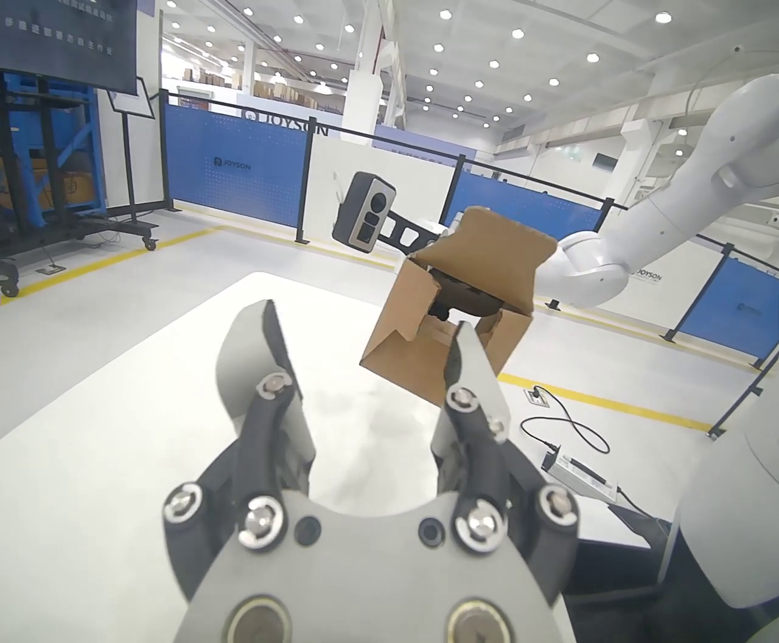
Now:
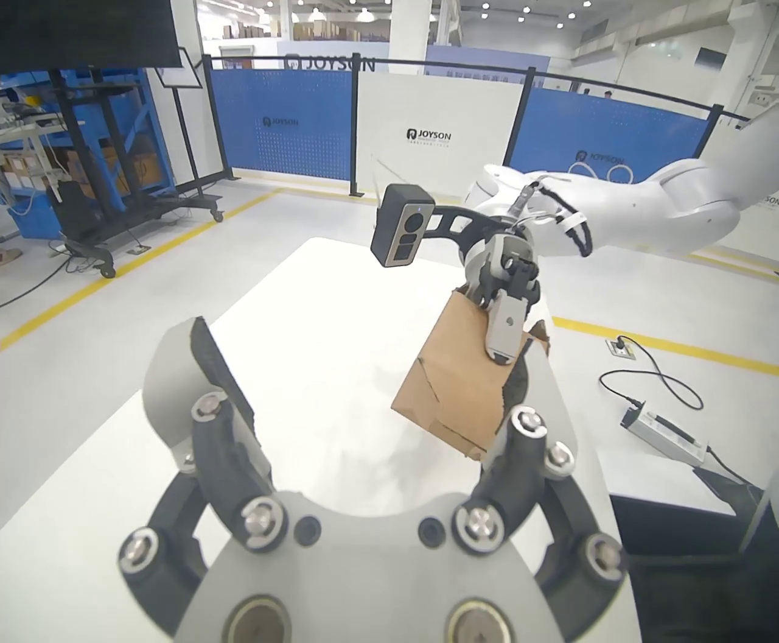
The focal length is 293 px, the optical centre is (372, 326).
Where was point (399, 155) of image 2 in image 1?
hidden
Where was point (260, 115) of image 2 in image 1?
[211, 154]
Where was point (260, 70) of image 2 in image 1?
[217, 114]
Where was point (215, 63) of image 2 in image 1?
[172, 99]
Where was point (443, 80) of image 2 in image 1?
[388, 153]
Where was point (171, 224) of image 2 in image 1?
[94, 247]
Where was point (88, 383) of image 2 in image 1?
out of view
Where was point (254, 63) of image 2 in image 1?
[211, 107]
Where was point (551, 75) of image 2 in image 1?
[477, 163]
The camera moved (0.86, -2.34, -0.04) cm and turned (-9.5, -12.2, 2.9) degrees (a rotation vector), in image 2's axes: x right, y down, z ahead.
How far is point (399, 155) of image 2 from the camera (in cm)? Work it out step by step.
In image 1: hidden, so can't triangulate
Estimated depth ≈ 274.9 cm
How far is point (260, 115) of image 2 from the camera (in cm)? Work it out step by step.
In image 1: (211, 154)
Lens distortion: too large to triangulate
Estimated depth ≈ 284.5 cm
